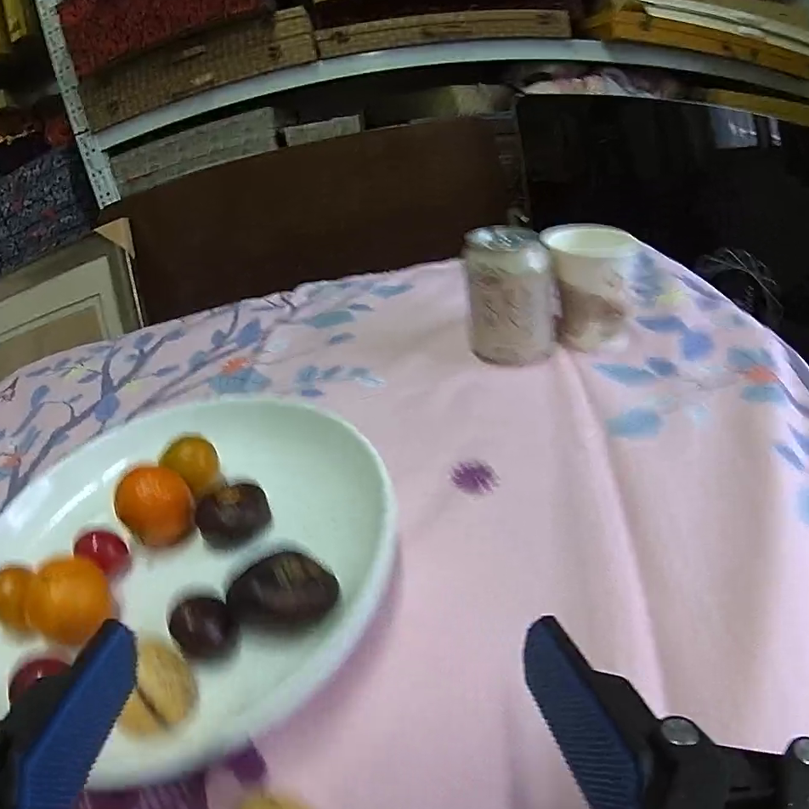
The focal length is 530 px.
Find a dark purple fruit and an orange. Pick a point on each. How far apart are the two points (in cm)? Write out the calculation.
Dark purple fruit: at (236, 511), depth ~ 26.1 cm
Orange: at (151, 496), depth ~ 26.1 cm
Difference in the image plane ~ 4.6 cm
Depth difference = 26.1 - 26.1 = 0.0 cm
Distance = sqrt(difference in the image plane**2 + depth difference**2) = sqrt(4.6**2 + 0.0**2) = 4.6 cm
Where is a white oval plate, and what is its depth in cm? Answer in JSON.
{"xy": [321, 473], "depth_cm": 28.5}
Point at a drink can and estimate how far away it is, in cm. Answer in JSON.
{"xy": [510, 282], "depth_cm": 32.1}
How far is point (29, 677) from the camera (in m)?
0.179
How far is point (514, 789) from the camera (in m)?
0.153
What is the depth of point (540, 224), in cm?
87.6
